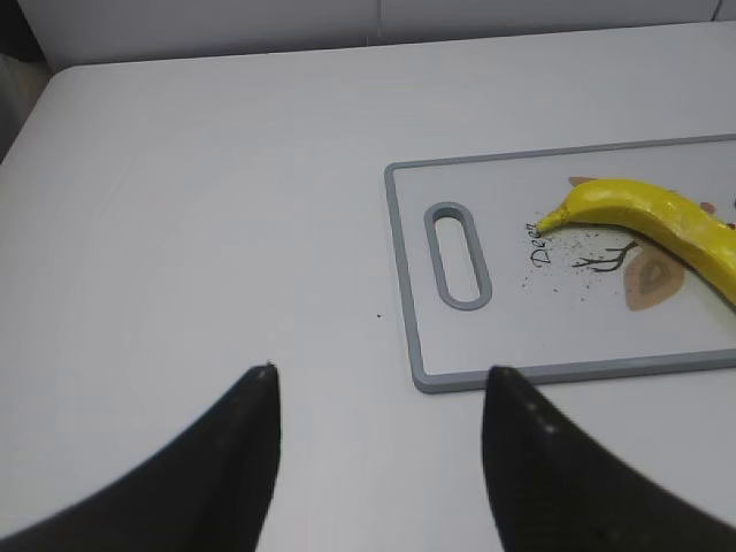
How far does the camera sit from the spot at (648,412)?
~36.2 cm
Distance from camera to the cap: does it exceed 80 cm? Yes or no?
Not visible
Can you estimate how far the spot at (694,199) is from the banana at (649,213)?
~7.7 cm
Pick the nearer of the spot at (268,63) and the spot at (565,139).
The spot at (565,139)
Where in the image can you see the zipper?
Zipper not visible
